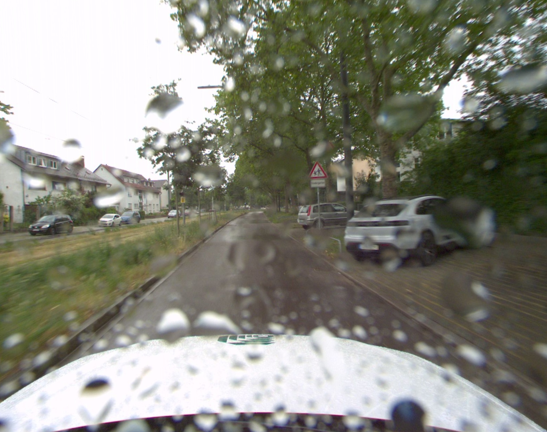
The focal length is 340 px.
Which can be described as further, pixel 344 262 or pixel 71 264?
pixel 344 262

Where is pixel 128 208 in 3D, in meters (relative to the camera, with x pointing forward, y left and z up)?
(54.61, 24.55, 1.28)

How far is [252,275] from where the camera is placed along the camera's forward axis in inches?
303

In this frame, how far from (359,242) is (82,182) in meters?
50.0

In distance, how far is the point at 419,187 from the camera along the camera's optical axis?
783 inches

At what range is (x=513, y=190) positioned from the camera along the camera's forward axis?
12.8 m

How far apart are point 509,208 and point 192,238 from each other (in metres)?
11.9

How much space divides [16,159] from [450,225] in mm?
43035

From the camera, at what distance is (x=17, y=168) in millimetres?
34214

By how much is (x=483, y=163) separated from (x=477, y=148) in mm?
629

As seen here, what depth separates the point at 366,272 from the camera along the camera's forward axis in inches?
331

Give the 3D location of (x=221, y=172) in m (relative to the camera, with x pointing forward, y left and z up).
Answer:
(35.97, 5.77, 4.63)

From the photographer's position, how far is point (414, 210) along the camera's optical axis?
8.55 m

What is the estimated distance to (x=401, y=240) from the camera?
26.3 ft

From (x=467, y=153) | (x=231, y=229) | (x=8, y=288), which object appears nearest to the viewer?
(x=8, y=288)

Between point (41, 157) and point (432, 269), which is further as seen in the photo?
point (41, 157)

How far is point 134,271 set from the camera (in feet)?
23.4

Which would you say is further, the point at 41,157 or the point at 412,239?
the point at 41,157

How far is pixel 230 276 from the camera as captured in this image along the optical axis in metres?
7.56

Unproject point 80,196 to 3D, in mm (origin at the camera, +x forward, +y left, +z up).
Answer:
(35181, 21237, 2022)

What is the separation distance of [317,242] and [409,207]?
527 cm

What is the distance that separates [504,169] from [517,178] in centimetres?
82

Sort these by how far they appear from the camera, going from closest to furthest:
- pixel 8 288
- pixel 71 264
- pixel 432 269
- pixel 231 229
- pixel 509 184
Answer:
pixel 8 288 → pixel 71 264 → pixel 432 269 → pixel 509 184 → pixel 231 229
